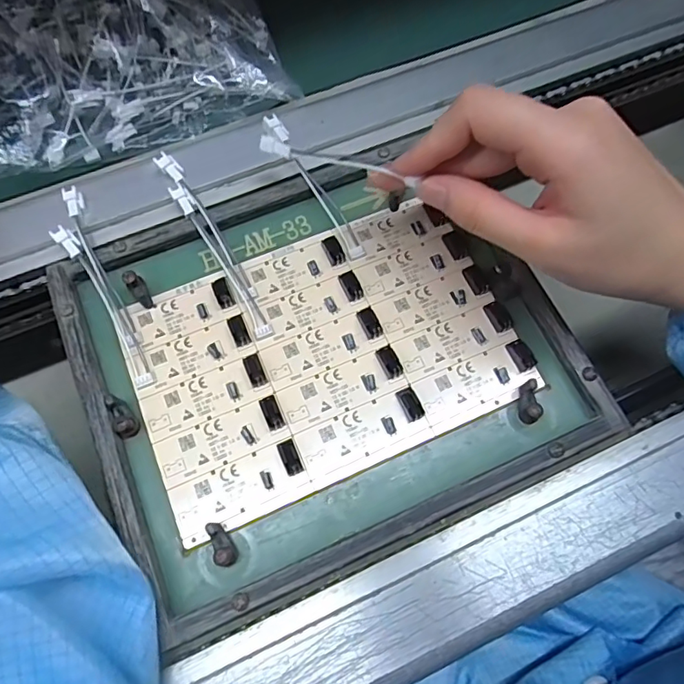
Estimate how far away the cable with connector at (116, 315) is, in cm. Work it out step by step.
Opposite edges: (60, 225), (150, 385)
Actual span ≈ 9.6 cm
Apparent span = √((150 - 60)² + (385 - 225)²) = 184 px
Focal length ≈ 520 px
Depth = focal length × actual span / apparent span = 520 × 9.6 / 184 = 27.1 cm
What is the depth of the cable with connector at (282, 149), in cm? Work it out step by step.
Opposite edges: (263, 119), (364, 255)
Actual span ≈ 9.7 cm
Apparent span = √((364 - 263)² + (255 - 119)²) = 169 px
Depth = focal length × actual span / apparent span = 520 × 9.7 / 169 = 29.8 cm
